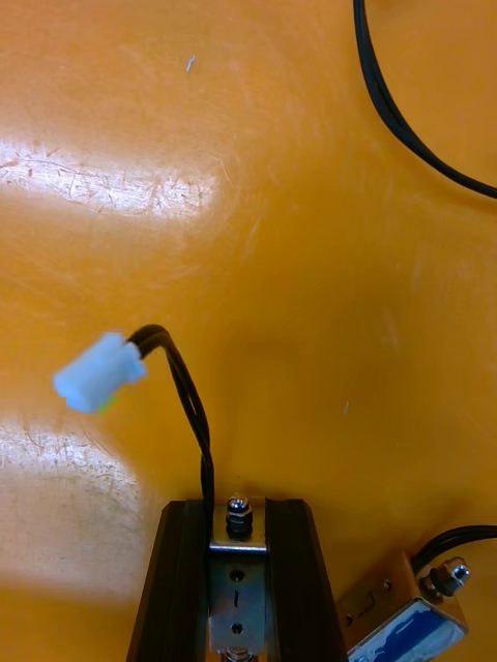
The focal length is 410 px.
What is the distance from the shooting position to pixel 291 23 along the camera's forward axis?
0.080 m

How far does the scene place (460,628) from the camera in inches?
3.54

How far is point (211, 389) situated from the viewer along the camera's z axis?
0.096 meters

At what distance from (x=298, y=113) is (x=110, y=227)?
0.152 feet

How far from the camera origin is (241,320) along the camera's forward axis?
0.092 metres

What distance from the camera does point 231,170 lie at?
3.37 inches

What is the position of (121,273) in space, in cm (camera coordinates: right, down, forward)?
(-2.6, -1.1, 9.1)

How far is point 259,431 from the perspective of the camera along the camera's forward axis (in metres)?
0.098

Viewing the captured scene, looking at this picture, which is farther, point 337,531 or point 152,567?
point 337,531

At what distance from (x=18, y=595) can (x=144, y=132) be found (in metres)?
0.125

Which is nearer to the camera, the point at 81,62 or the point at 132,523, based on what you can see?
the point at 81,62

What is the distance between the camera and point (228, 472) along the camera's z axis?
10.1cm

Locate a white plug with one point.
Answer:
[98, 374]

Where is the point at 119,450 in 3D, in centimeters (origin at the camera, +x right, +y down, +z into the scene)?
(-2.9, 3.2, 10.0)

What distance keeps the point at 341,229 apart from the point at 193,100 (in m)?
0.041

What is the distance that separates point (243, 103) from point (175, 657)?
0.099 metres

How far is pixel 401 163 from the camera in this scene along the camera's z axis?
3.32 inches
